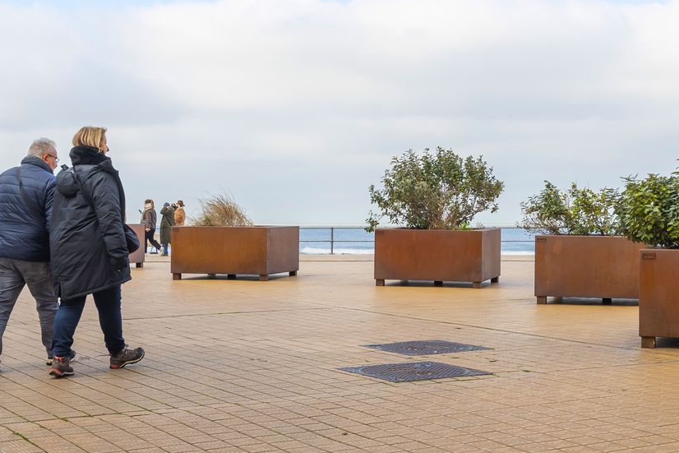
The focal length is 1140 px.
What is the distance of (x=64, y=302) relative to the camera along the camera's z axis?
8.22 m

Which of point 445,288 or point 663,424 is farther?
point 445,288

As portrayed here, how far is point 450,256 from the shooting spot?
57.5ft

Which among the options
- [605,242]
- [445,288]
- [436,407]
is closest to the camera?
[436,407]

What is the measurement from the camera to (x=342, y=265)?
85.0 feet

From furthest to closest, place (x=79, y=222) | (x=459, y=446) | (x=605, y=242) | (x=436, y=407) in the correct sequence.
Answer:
1. (x=605, y=242)
2. (x=79, y=222)
3. (x=436, y=407)
4. (x=459, y=446)

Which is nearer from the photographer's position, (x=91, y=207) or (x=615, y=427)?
(x=615, y=427)

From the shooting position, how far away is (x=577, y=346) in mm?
9825

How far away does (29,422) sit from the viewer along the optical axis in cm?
639

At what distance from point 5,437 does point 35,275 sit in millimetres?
2768

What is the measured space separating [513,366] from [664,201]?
2585 millimetres

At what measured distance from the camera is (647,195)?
1030 cm

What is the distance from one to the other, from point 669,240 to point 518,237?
33.4 meters

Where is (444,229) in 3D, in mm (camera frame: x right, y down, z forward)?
(1657, 53, 17887)

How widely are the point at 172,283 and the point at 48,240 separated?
10.7 m

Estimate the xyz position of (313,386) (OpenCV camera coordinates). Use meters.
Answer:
(-0.17, 1.07, 7.65)

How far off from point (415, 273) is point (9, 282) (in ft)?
32.4

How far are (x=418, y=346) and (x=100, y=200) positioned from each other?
319 cm

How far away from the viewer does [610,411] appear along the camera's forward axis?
666cm

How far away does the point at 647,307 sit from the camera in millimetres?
9776

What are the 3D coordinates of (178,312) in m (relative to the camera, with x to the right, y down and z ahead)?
(-1.86, 1.00, 13.34)

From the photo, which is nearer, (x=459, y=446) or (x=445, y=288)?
(x=459, y=446)

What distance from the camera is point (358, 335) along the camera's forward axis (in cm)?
1085
